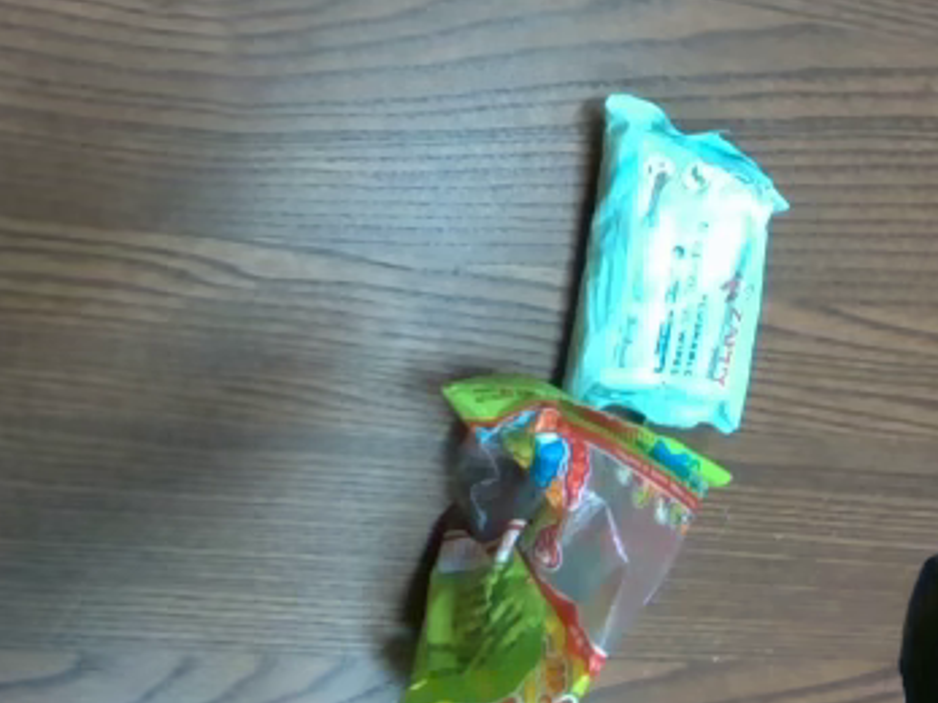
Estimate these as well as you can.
Question: Any idea how wide the packet located at (663, 333) is in mm? Roughly is fine. Tell me briefly.
Answer: About 69 millimetres across.

Question: The packet located at (663, 333) — depth in mm? Roughly is fine. Tell me briefly.
Answer: Estimated at 339 millimetres.

Question: What's the end-to-end length of the packet located at (663, 333) in mm? Roughly is fine. Tell me briefly.
Answer: 113 millimetres end to end.

